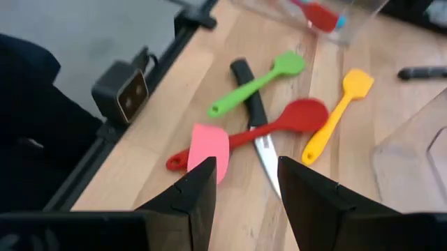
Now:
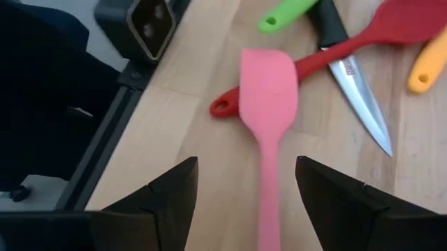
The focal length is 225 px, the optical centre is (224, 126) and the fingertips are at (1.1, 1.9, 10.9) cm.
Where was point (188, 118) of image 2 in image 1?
[149, 168]
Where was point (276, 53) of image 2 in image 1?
[218, 129]
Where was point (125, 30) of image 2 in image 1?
[112, 103]
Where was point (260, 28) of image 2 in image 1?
[208, 112]
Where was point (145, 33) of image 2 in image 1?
[126, 103]
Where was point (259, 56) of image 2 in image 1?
[205, 130]
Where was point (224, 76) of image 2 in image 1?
[179, 139]
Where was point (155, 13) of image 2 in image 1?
[136, 90]
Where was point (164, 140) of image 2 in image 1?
[128, 183]
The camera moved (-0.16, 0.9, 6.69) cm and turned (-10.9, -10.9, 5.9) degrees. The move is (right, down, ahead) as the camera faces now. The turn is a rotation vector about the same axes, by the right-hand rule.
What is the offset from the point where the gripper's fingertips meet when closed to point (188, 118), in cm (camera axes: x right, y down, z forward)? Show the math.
Same point in image 1: (149, 168)
Lens distortion: small, but there's too little parallax to triangulate reliably
Depth: about 16.2 cm
Right of the camera = (x - centre x) * depth / focal length = (188 - 224) * 16.2 / 225 = -2.6 cm
Down from the camera = (y - centre y) * depth / focal length = (118 - 126) * 16.2 / 225 = -0.6 cm
From the fingertips = (right, down, depth) - fingertips = (-2.6, -0.6, 16.2) - (1.1, 1.9, 10.9) = (-3.7, -2.5, 5.3) cm
Between the fingers? no
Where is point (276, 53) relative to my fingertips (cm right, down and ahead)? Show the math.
Same point in image 1: (218, 129)
Lens distortion: small
Without the rotation = (218, 129) rotated by (10.9, 10.9, -5.9) degrees = (260, 84)
Parallax in y = 84 - 53 = 31 px
Pixels from centre = 84 - 126 = -42 px
Depth = (focal length * move down - pixels from centre * move ahead) / parallax = (225 * 0.9 - (-42) * 6.69) / 31 = (202.5 - (-280.98)) / 31 = 483.48 / 31 = 15.6 cm
Right of the camera = (x - centre x) * depth / focal length = (276 - 224) * 15.6 / 225 = 3.6 cm
Down from the camera = (y - centre y) * depth / focal length = (53 - 126) * 15.6 / 225 = -5.1 cm
From the fingertips = (right, down, depth) - fingertips = (3.6, -5.1, 15.6) - (1.1, 1.9, 10.9) = (2.5, -7.0, 4.7) cm
Between the fingers? no
